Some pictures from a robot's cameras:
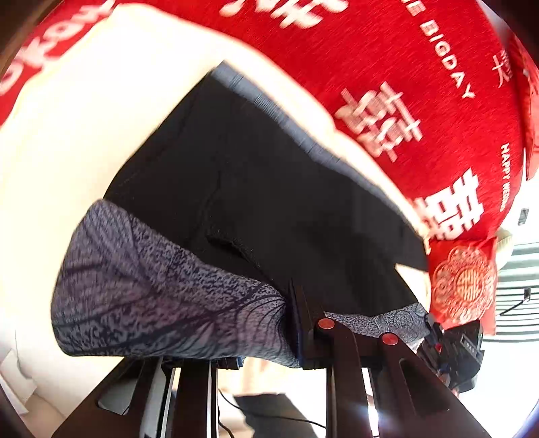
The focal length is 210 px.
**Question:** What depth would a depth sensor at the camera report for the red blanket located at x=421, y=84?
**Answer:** 0.250 m

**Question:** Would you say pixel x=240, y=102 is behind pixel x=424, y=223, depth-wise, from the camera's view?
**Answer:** no

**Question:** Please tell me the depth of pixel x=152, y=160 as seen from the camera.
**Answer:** 0.164 m

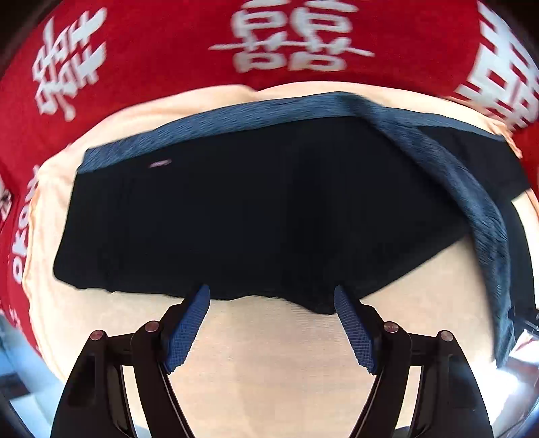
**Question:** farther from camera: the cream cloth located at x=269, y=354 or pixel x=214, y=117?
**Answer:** pixel x=214, y=117

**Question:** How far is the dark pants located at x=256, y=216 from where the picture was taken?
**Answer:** 0.177 m

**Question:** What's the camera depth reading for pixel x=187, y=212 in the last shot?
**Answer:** 0.183 m

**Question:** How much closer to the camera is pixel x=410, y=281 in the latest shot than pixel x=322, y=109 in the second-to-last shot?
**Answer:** 0.204 m

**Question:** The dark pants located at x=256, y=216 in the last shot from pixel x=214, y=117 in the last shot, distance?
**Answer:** 0.117 m

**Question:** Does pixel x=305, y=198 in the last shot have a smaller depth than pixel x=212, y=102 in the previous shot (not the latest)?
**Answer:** yes

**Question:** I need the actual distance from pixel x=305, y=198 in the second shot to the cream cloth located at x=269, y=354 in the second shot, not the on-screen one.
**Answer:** 0.141 m

